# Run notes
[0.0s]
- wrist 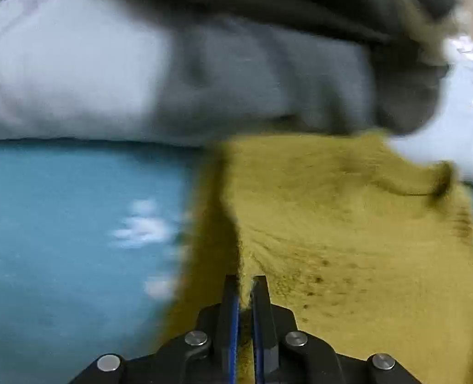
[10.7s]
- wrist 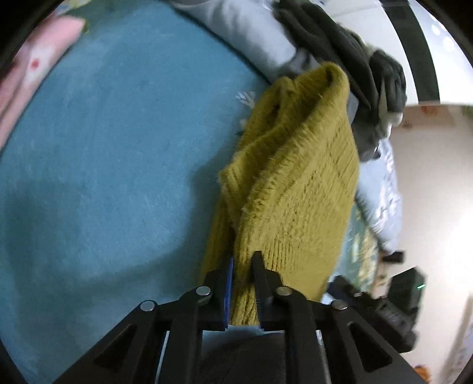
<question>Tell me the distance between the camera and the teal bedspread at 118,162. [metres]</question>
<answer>0.107 meters</answer>
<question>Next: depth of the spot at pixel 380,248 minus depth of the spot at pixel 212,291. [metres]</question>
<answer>0.652 meters</answer>
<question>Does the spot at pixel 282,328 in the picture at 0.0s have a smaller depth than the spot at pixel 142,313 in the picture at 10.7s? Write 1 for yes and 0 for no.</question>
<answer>0</answer>
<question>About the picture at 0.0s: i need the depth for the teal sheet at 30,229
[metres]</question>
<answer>0.142 meters</answer>
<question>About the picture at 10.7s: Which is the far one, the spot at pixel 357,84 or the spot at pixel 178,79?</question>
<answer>The spot at pixel 357,84</answer>
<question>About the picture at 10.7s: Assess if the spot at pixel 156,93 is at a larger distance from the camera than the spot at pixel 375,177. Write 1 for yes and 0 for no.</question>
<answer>0</answer>
